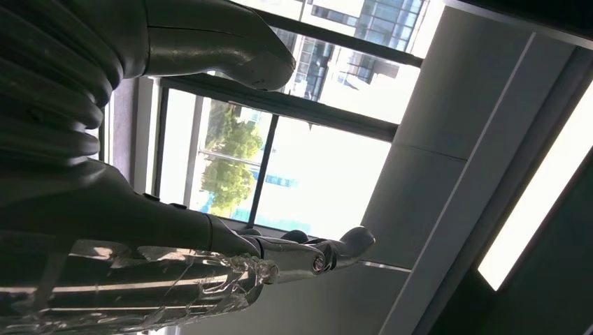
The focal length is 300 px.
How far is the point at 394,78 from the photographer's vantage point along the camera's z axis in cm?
281.2

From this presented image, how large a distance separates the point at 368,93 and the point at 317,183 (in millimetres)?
1034

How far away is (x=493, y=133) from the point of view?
9.357 ft

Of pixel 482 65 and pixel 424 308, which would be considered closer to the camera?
pixel 482 65

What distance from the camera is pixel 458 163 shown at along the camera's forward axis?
118.10 inches

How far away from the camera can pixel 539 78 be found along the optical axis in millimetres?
2658

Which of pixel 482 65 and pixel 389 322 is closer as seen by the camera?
pixel 482 65

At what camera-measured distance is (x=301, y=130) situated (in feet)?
9.85

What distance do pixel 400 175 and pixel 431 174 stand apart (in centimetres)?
31.1

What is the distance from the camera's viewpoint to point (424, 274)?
3.45 m

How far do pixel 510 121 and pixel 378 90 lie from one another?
4.140ft

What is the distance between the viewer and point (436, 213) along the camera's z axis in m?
3.22

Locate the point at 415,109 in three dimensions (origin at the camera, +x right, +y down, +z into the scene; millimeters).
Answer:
(1105, -572, 2792)

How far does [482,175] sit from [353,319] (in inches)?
86.75

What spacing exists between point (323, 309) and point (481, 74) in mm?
2956

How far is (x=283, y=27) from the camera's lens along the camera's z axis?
2.63 meters

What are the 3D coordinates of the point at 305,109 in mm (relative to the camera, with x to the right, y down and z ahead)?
(83, -588, 2884)

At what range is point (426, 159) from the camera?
298.4cm

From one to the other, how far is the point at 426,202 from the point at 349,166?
2.930 ft

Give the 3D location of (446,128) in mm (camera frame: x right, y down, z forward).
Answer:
(1426, -401, 2860)
